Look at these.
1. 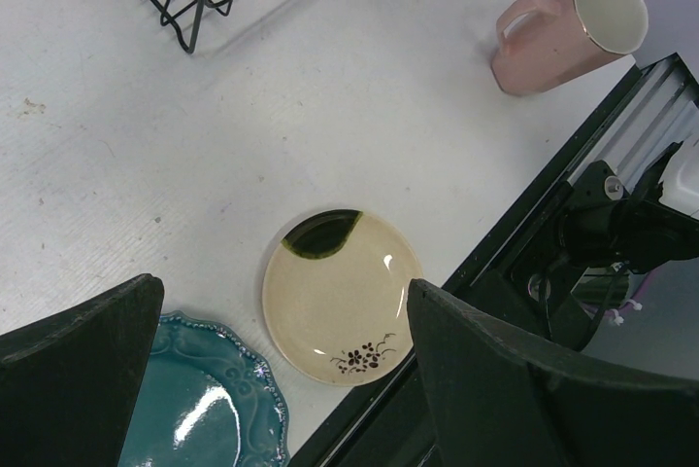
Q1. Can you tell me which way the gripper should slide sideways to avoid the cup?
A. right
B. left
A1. B

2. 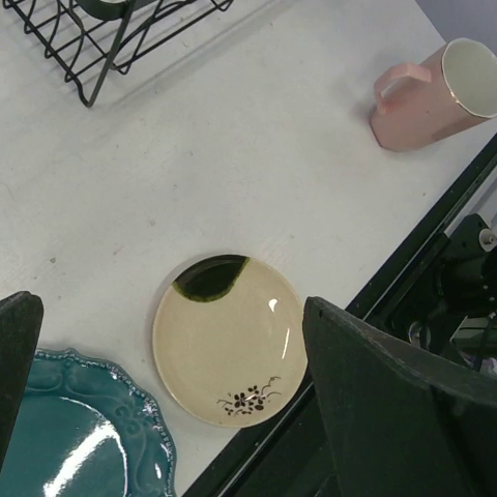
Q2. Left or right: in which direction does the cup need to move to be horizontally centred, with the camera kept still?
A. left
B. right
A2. A

